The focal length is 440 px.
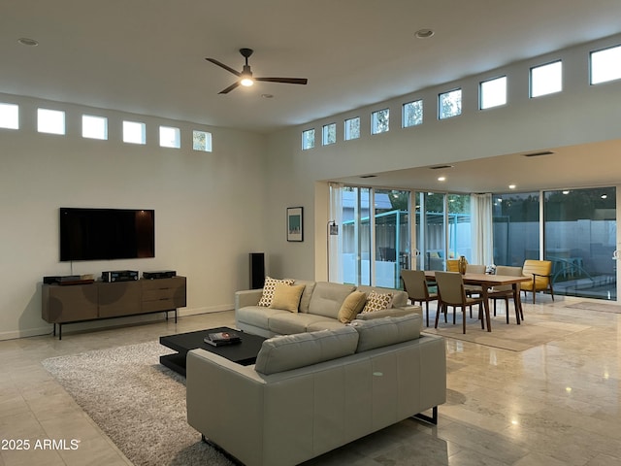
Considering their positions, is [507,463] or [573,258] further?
[573,258]

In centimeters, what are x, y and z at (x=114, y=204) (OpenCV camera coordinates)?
(-325, -47, 735)

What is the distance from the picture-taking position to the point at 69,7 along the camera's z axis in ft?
12.7

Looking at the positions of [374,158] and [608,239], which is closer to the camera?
[374,158]

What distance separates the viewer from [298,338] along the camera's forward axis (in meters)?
2.79

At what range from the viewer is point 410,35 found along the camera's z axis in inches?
177

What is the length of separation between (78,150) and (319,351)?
5.97 metres

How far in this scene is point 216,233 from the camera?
28.1 feet

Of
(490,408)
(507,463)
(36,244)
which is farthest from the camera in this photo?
(36,244)

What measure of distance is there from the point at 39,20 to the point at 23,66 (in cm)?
148

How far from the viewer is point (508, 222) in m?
11.0

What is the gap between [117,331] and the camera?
6961mm

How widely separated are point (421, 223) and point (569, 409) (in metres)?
6.94

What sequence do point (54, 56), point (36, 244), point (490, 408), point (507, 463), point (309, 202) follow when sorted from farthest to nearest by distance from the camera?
point (309, 202), point (36, 244), point (54, 56), point (490, 408), point (507, 463)

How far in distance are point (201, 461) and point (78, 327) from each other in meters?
5.06

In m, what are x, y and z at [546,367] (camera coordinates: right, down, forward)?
(2.61, 1.49, 4.91)

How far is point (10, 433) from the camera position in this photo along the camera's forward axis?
3383 millimetres

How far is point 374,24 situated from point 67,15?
282cm

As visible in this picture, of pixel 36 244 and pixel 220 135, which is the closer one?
pixel 36 244

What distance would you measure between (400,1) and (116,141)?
5389 mm

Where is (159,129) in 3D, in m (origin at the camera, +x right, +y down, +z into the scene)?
(-2.67, -1.83, 7.86)

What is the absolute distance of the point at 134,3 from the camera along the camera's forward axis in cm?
381

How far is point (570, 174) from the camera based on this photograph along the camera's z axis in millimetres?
7527
